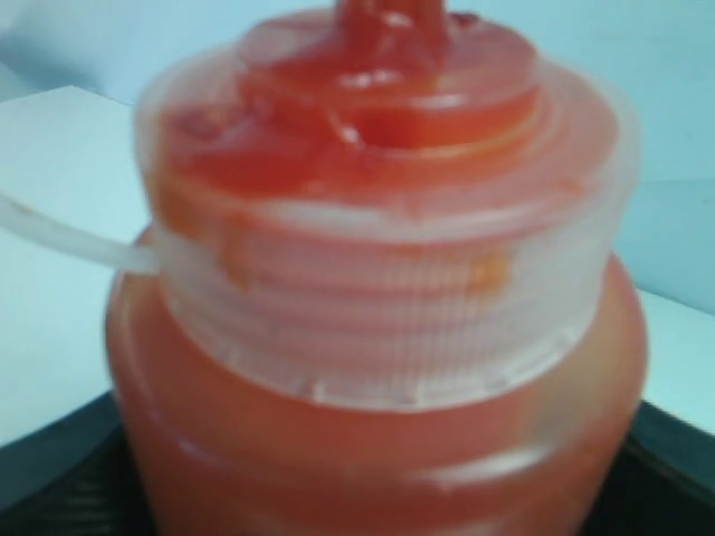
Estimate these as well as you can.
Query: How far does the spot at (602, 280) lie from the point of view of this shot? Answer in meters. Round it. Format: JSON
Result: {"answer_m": 0.37}
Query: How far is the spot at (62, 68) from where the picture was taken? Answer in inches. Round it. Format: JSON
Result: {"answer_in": 33}
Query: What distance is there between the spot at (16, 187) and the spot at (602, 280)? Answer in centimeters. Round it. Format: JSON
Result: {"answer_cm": 52}
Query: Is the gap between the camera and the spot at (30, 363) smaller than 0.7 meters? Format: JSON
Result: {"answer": true}
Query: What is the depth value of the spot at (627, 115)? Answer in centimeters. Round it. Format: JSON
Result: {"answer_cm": 33}
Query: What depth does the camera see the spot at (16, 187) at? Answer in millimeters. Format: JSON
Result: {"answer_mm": 525}
